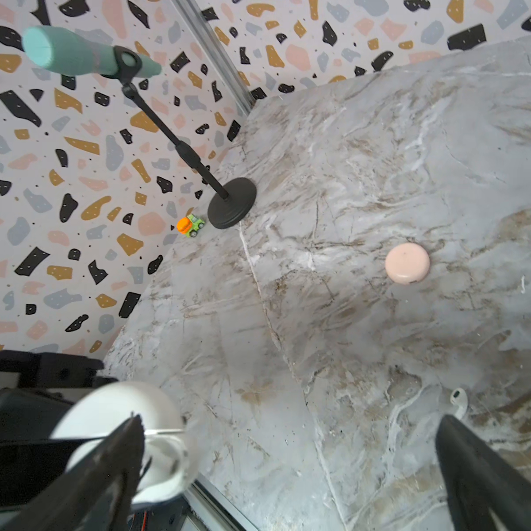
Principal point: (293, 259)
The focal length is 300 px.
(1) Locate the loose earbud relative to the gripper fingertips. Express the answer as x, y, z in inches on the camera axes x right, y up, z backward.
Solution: [6.1, -2.6, -6.9]
